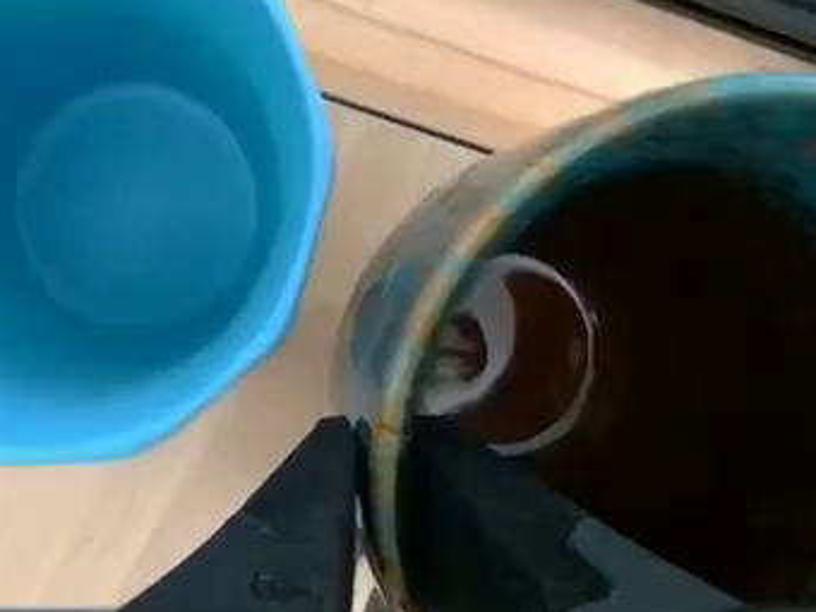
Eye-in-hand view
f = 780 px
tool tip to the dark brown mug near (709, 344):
10.0 cm
